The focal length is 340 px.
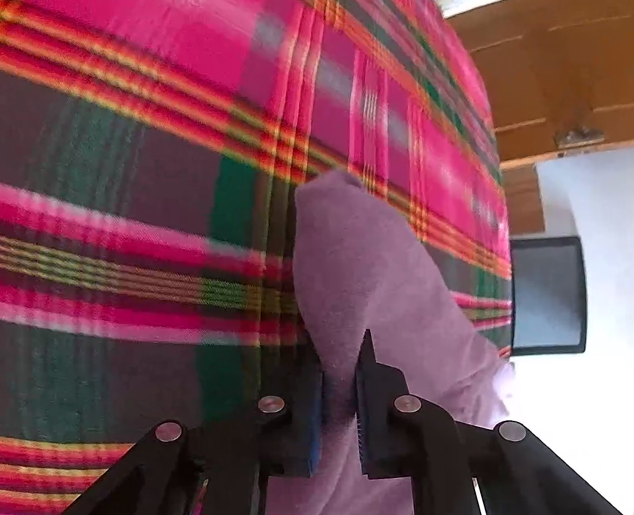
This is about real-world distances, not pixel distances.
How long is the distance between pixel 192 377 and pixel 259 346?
33 millimetres

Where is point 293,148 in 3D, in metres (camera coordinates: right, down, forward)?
(-0.013, -0.055, 0.161)

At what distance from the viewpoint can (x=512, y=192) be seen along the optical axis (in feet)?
3.605

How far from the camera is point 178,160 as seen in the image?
11.7cm

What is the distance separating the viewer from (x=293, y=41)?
0.166 meters

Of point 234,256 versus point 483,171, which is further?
point 483,171

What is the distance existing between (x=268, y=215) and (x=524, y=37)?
61.01 inches

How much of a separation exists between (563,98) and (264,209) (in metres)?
1.323

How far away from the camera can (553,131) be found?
35.88 inches

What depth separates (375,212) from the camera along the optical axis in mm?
153

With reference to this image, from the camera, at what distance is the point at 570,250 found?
98.5cm

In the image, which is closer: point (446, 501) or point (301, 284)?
point (446, 501)

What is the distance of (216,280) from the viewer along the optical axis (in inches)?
4.93

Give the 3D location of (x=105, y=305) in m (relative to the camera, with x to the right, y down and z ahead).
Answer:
(-0.070, 0.016, 0.093)

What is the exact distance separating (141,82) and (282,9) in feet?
0.364

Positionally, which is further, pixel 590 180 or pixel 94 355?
pixel 590 180

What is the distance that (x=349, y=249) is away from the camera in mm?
139

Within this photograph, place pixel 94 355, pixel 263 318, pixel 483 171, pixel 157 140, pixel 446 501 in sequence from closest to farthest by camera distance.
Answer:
pixel 446 501 < pixel 94 355 < pixel 157 140 < pixel 263 318 < pixel 483 171

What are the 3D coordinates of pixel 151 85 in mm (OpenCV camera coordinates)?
(-67, -66, 107)

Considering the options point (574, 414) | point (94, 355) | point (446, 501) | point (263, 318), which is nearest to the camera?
point (446, 501)

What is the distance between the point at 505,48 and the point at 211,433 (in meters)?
1.598

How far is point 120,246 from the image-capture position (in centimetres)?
9.9

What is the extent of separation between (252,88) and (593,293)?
4.433 ft
